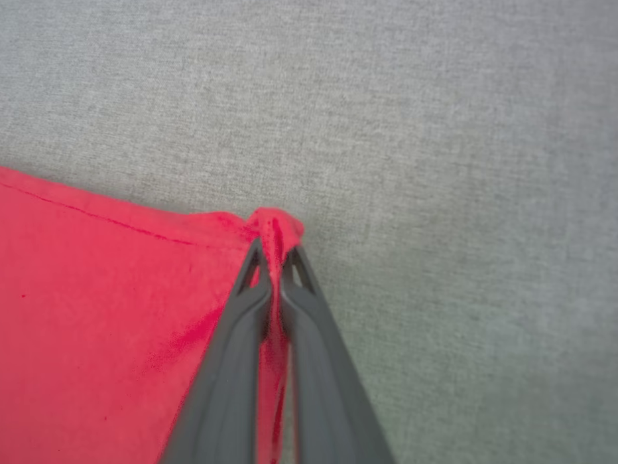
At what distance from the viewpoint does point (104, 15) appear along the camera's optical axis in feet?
0.586

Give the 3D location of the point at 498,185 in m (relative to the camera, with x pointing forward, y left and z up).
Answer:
(0.140, -0.077, 0.019)

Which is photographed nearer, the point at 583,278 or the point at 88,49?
the point at 583,278

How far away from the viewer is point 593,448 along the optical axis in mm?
124

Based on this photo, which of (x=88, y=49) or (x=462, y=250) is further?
(x=88, y=49)

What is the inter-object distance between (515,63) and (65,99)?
0.231 m

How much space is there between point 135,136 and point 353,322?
0.458 ft

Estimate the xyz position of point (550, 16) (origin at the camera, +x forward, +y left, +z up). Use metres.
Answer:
(0.154, -0.111, 0.099)

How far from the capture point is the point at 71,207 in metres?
0.158

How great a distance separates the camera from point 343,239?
0.459 ft

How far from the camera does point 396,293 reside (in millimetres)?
135

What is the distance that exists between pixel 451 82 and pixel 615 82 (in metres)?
0.068

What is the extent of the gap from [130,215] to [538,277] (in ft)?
0.590

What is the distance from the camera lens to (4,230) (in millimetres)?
161

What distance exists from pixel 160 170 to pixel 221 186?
34mm

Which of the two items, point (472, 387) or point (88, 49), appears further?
point (88, 49)

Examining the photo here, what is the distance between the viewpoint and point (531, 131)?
0.469 ft

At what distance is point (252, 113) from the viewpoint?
6.06 inches

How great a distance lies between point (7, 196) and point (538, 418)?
10.80 inches

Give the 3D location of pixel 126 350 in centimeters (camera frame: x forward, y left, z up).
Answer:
(14.5, 8.6, -5.6)

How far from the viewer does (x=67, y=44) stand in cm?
17.6
